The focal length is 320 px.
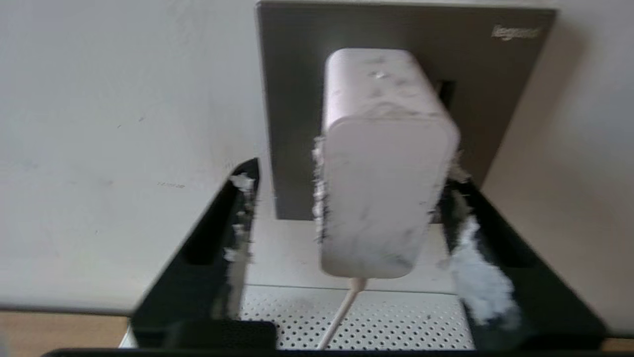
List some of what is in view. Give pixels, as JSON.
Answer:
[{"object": "socket", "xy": [500, 94]}, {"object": "adapter", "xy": [384, 163]}, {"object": "thin white cord", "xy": [338, 318]}]

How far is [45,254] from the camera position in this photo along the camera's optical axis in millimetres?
187

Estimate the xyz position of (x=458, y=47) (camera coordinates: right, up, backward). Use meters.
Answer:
(0.041, 0.039, -0.094)

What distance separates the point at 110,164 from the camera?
145 mm

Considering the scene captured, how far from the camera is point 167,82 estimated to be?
120mm

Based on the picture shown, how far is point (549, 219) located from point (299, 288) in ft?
0.46

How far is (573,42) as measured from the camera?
109mm

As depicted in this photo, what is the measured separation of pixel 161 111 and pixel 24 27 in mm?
47

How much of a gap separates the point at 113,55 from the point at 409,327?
0.587ft

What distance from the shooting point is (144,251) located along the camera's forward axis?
0.602 feet

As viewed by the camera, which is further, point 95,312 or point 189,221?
point 95,312

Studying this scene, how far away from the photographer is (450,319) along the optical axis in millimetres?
172

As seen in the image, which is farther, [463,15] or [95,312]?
[95,312]

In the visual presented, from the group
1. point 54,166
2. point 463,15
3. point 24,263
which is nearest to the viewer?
point 463,15

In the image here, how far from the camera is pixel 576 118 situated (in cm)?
12.8

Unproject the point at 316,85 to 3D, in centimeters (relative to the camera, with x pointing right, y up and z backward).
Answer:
(0.0, 3.1, -10.2)

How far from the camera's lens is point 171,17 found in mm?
105

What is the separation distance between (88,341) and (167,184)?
5.59 inches
